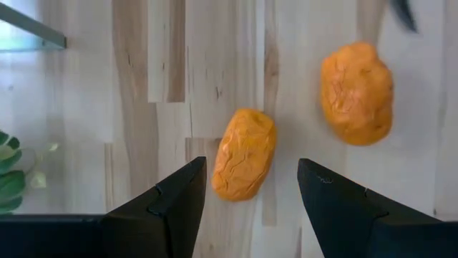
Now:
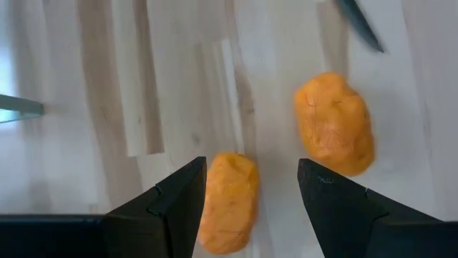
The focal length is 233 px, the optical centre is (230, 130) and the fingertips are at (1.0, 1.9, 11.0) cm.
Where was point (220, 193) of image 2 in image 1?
[240, 143]
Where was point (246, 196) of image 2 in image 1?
[264, 149]
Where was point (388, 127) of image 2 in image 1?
[406, 106]
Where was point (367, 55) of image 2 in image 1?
[399, 33]
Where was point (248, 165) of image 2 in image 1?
[269, 122]
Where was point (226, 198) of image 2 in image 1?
[245, 148]
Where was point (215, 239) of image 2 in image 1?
[228, 186]
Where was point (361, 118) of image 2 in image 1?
[386, 89]
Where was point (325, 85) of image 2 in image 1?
[357, 53]
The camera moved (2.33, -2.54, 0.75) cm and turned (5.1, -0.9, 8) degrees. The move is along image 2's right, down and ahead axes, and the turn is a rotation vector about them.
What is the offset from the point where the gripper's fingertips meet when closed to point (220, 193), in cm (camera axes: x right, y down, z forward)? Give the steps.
Same point in image 1: (240, 143)
Lens distortion: small
With the camera's turn undone = (240, 143) rotated by (-5.1, 0.9, -8) degrees = (247, 162)
Disparity in y = 162 − 193 = -31 px
Pixels from centre = 162 − 130 = 32 px
Depth = (focal length × move down − pixels from centre × move ahead) / disparity = (233 × (-2.54) − 32 × 0.75) / (-31) = (-591.82 − 24) / (-31) = -615.82 / (-31) = 19.9 cm
Right of the camera = (x − centre x) × depth / focal length = (220 − 230) × 19.9 / 233 = -0.9 cm
Down from the camera = (y − centre y) × depth / focal length = (193 − 130) × 19.9 / 233 = 5.4 cm
From the fingertips = (right, down, depth) − fingertips = (-0.9, 5.4, 19.9) − (1.0, 1.9, 11.0) = (-1.9, 3.5, 8.9) cm
Would closing now pinch that exact spot? no
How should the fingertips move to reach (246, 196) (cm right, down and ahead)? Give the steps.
Same point in image 1: (264, 149)
Lens distortion: small
With the camera's turn undone = (264, 149) rotated by (-5.1, 0.9, -8) degrees = (272, 165)
Disparity in y = 165 − 196 = -31 px
Pixels from centre = 165 − 130 = 35 px
Depth = (focal length × move down − pixels from centre × move ahead) / disparity = (233 × (-2.54) − 35 × 0.75) / (-31) = (-591.82 − 26.25) / (-31) = -618.07 / (-31) = 19.9 cm
Right of the camera = (x − centre x) × depth / focal length = (246 − 230) × 19.9 / 233 = 1.4 cm
Down from the camera = (y − centre y) × depth / focal length = (196 − 130) × 19.9 / 233 = 5.6 cm
From the fingertips = (right, down, depth) − fingertips = (1.4, 5.6, 19.9) − (1.0, 1.9, 11.0) = (0.4, 3.7, 8.9) cm
Would closing now pinch that exact spot? no
